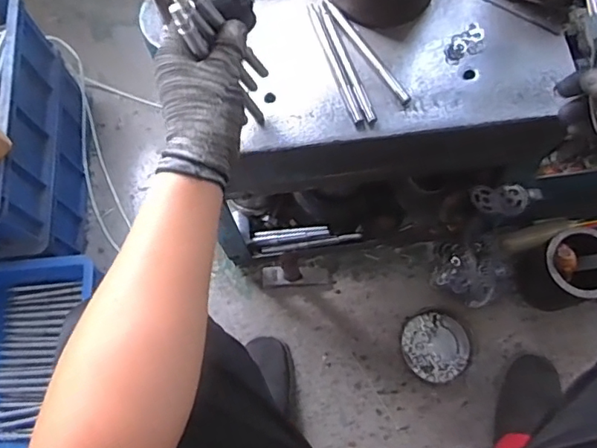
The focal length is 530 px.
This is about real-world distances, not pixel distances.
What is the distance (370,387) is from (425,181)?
0.36m

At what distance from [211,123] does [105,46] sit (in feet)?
2.90

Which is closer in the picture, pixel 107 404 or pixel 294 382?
pixel 107 404

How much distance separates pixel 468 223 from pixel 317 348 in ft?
1.12

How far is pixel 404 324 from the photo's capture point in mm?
941

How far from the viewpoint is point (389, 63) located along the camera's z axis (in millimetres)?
600

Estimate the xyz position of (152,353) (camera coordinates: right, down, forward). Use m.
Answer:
(-0.110, 0.098, 0.404)

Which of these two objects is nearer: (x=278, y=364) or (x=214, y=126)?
(x=214, y=126)

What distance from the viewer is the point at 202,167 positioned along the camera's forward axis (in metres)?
0.43

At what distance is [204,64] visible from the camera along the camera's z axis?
434mm

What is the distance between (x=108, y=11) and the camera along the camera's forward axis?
3.914 ft

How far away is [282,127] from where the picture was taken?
1.926ft

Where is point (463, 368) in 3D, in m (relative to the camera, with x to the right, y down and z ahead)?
(0.285, 0.248, 0.916)

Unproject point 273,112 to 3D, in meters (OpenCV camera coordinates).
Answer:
(-0.028, -0.125, 0.600)

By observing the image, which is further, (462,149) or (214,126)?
(462,149)

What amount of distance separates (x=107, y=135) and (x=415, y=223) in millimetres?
638

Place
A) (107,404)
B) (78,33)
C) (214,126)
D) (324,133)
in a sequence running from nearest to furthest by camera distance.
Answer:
(107,404)
(214,126)
(324,133)
(78,33)

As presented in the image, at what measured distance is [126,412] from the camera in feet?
1.24

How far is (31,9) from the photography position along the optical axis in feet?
3.88

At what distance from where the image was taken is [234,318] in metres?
0.97

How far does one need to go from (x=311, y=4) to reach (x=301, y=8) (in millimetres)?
15

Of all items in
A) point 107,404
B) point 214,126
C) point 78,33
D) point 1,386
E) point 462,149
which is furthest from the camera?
point 78,33

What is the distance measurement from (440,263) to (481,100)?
1.378 feet
